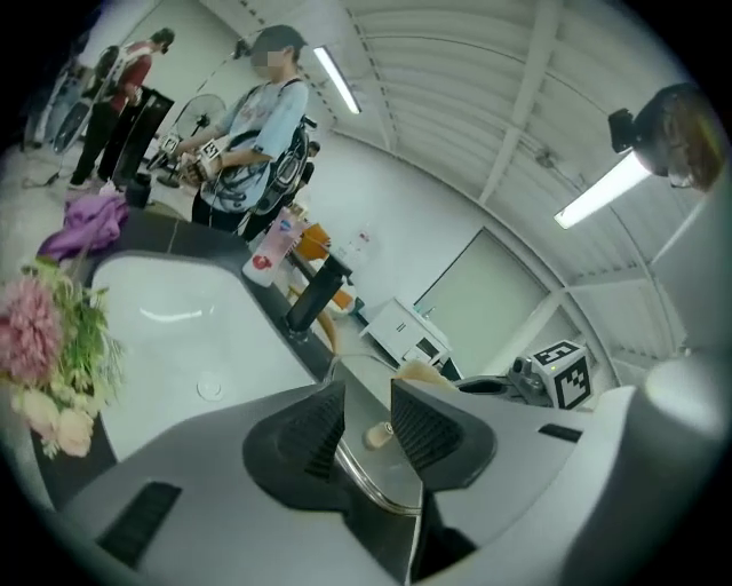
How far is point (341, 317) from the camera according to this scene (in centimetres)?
249.0

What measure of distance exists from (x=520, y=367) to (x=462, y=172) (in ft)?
10.284

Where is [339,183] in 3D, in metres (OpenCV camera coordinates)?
(-0.548, -2.280, 3.092)

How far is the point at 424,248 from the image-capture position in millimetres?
2654

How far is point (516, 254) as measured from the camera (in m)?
2.228

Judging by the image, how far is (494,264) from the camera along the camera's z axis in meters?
2.382

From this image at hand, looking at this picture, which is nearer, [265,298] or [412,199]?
[265,298]

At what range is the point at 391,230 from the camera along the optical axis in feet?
9.152

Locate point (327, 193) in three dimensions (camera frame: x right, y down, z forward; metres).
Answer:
(-0.784, -2.090, 3.158)

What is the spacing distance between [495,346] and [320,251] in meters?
3.357

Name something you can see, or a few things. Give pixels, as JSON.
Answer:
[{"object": "small knob", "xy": [378, 437]}]

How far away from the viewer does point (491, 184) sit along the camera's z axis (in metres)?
1.710

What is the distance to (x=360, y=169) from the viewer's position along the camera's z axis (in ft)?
9.738

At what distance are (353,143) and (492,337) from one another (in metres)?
4.621

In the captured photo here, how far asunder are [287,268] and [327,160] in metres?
2.691

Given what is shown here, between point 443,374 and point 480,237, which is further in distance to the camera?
point 480,237

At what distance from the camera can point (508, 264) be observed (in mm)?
2314

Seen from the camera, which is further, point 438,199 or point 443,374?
point 438,199
